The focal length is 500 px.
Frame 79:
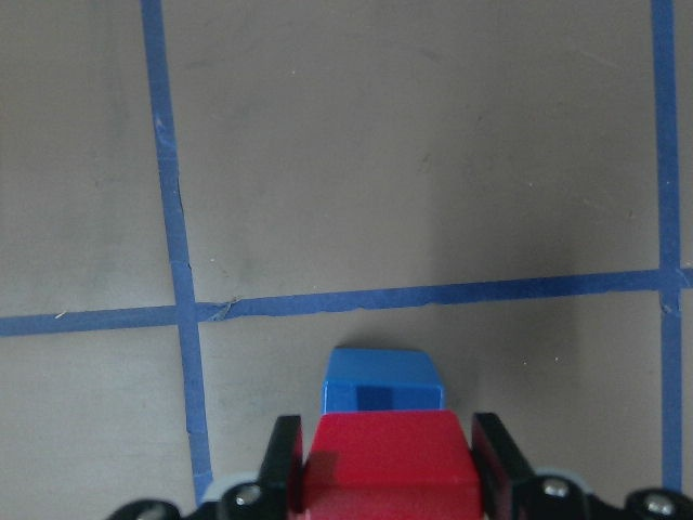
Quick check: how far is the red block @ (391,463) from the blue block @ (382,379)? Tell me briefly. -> Somewhere around 6.4 cm.
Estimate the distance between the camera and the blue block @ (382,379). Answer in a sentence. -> It's about 20.8 cm away.
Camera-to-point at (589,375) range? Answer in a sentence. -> That's 24.8 cm.
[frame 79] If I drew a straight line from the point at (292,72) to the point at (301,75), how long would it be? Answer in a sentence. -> It comes to 0.4 cm.
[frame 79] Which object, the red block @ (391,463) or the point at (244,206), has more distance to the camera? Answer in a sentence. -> It's the point at (244,206).
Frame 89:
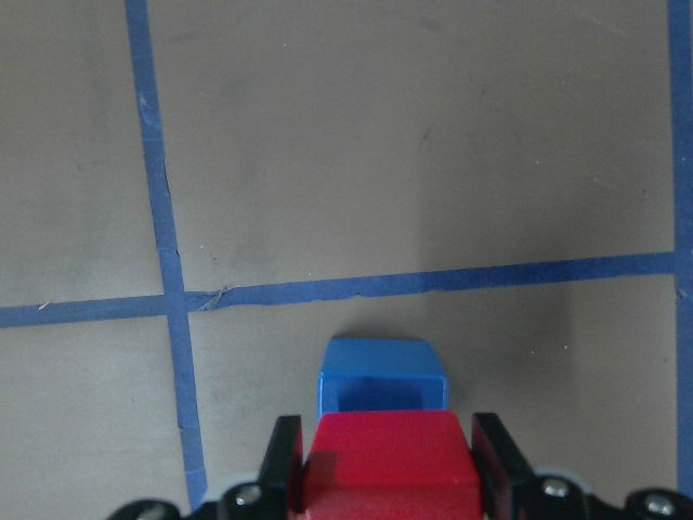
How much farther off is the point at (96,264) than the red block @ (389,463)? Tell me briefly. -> 9.6 cm more distance.
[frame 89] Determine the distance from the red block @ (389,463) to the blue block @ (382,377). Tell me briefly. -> Roughly 4.8 cm.
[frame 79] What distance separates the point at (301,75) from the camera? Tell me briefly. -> About 23.9 cm from the camera.
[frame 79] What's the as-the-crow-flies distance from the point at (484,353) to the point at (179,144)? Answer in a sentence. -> My estimate is 18.1 cm.
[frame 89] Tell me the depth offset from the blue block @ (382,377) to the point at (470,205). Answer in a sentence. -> My estimate is 3.9 cm.
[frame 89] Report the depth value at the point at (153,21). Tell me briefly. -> Looks like 22.6 cm.
